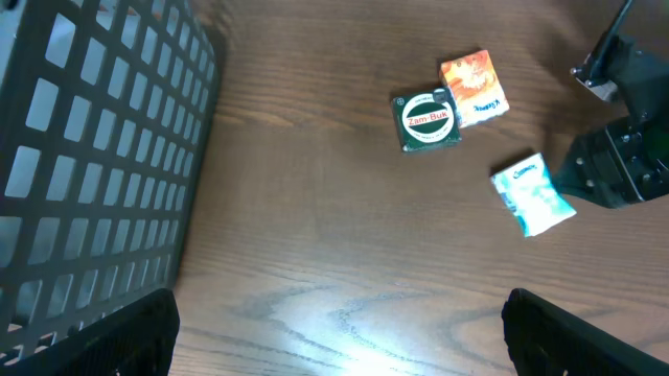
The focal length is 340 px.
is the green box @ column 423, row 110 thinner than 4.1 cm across no
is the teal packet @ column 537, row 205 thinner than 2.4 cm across no
